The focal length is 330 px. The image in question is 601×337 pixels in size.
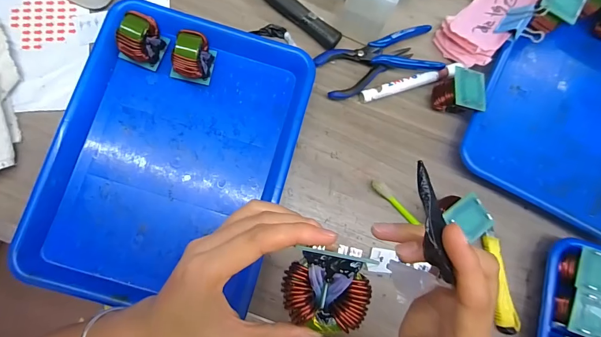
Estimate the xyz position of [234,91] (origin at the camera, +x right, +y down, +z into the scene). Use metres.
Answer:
(-0.082, -0.092, 0.398)

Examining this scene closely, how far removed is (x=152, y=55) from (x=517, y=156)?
0.465 meters

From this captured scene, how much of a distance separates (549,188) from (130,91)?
52.4cm

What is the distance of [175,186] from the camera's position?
0.365 m

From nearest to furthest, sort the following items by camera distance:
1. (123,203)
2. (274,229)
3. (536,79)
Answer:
1. (274,229)
2. (123,203)
3. (536,79)

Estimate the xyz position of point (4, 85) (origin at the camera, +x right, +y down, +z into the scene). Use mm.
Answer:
(-337, -95, 350)

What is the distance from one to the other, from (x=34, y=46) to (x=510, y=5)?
59.0 cm

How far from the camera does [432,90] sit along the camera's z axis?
17.14 inches

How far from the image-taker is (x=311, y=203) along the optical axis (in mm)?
392

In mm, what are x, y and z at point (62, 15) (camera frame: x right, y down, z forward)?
(-293, -187, 387)

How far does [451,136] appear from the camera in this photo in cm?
43.6

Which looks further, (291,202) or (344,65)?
(344,65)

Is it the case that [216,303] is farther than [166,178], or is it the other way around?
[166,178]

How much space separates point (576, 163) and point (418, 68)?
0.237 meters

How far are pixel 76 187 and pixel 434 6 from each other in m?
0.504

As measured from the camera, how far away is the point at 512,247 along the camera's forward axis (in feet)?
1.419

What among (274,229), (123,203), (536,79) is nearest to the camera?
(274,229)

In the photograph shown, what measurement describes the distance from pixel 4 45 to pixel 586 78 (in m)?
0.736

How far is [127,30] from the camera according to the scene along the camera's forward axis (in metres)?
0.345

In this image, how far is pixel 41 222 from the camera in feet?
1.064

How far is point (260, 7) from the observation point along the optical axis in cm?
42.8

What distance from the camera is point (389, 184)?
1.343 ft

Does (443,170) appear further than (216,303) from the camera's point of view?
Yes
